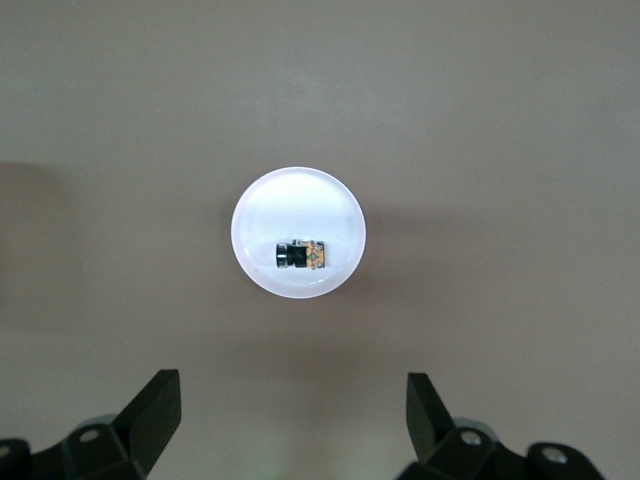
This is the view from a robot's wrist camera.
[INFO] the plate @ (298, 205) distance from lens: 53.6cm
[INFO] the point at (593, 281) distance from lens: 55.1cm
[INFO] the point at (455, 415) distance from lens: 60.0cm
